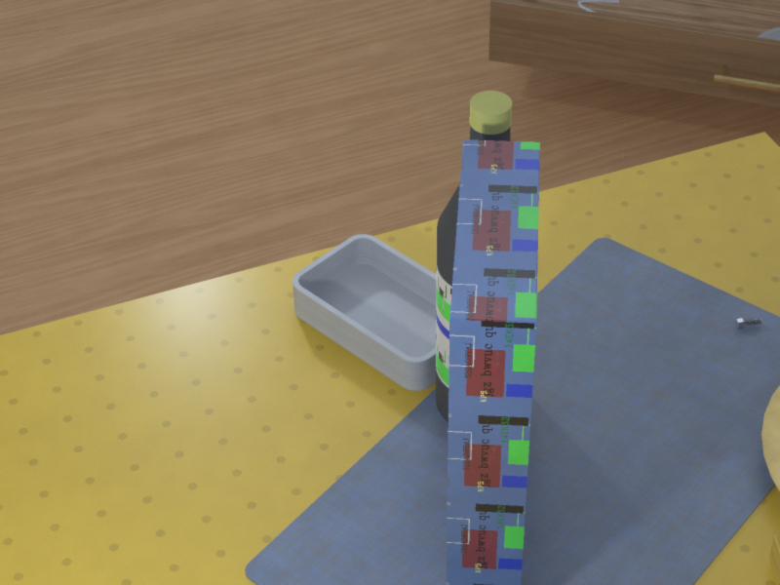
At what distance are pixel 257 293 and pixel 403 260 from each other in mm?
134

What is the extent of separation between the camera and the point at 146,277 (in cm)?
249.0

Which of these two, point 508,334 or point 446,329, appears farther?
point 446,329

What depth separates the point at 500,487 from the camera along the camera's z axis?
1.147 m

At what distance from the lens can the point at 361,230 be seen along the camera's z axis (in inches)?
100.94

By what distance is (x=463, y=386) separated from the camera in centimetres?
108.7

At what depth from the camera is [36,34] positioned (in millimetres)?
2977

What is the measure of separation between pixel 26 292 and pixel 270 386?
112.5 centimetres

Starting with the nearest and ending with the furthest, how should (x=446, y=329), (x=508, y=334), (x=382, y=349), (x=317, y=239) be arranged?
1. (x=508, y=334)
2. (x=446, y=329)
3. (x=382, y=349)
4. (x=317, y=239)

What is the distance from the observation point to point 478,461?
1.132 metres

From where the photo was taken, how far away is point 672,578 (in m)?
1.272

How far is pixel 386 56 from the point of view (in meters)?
2.913

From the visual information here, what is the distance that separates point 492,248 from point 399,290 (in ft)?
1.379

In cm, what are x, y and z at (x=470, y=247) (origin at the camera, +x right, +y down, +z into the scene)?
(5.2, -2.9, 109.9)

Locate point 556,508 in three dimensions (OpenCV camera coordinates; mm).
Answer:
(129, 168, 1325)

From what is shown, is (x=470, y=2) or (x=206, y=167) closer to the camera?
(x=206, y=167)

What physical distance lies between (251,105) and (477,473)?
1747 mm

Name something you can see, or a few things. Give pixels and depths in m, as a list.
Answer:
- tray (373, 307): 1.497 m
